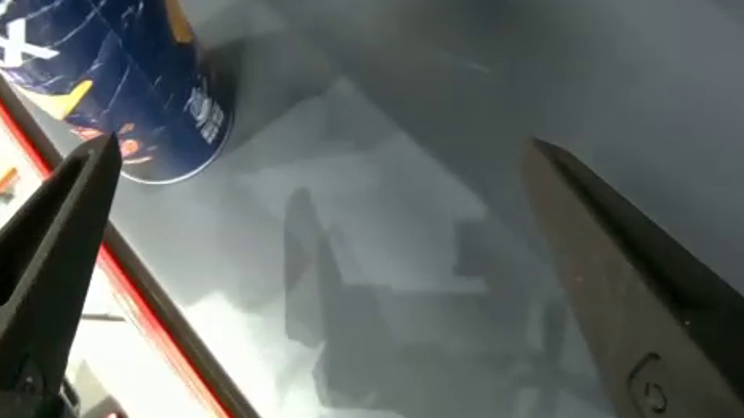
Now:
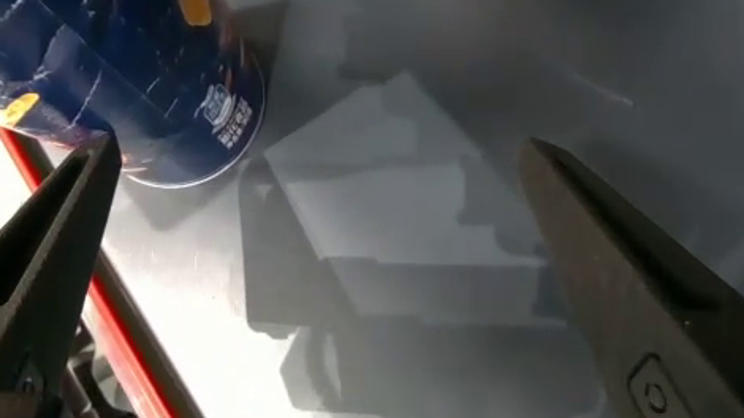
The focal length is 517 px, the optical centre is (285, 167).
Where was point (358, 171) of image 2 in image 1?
[307, 157]
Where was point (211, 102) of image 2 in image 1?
[194, 100]
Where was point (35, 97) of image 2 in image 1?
[90, 83]
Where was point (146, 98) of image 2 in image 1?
[154, 90]
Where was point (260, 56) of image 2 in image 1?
[227, 79]
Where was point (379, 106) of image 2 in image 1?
[319, 109]
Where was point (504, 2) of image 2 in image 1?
[405, 29]
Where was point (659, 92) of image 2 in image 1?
[518, 85]
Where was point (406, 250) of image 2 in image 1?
[346, 212]
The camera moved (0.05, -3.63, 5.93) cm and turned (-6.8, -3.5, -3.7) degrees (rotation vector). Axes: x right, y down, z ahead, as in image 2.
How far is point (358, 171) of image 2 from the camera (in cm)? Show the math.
In image 1: (307, 157)
Lens distortion: small
Without the rotation = (307, 157) rotated by (6.8, 3.5, 3.7) degrees = (342, 98)
Disparity in y = 98 - 171 = -73 px
Pixels from centre = 98 - 167 = -69 px
Depth = (focal length · move down - pixels from centre · move ahead) / disparity = (517 · (-3.63) - (-69) · 5.93) / (-73) = (-1876.71 - (-409.17)) / (-73) = -1467.54 / (-73) = 20.1 cm
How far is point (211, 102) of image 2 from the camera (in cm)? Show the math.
In image 1: (194, 100)
Lens distortion: small
Without the rotation = (194, 100) rotated by (6.8, 3.5, 3.7) degrees = (231, 32)
Disparity in y = 32 - 102 = -70 px
Pixels from centre = 32 - 167 = -135 px
Depth = (focal length · move down - pixels from centre · move ahead) / disparity = (517 · (-3.63) - (-135) · 5.93) / (-70) = (-1876.71 - (-800.55)) / (-70) = -1076.16 / (-70) = 15.4 cm
